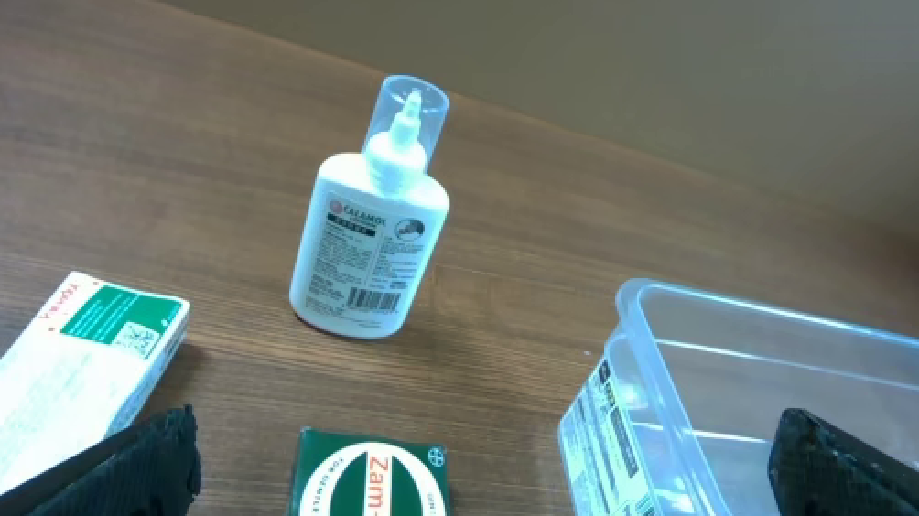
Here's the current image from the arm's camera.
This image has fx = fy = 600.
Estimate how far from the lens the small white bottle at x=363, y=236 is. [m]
Approx. 0.272 m.
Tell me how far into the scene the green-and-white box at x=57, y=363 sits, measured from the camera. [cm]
Approx. 21.9 cm.
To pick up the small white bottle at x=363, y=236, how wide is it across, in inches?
Approx. 2.4 in.
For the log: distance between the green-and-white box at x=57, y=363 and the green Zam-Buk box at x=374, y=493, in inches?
Approx. 5.0 in.
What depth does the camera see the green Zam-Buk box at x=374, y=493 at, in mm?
Approx. 225 mm.
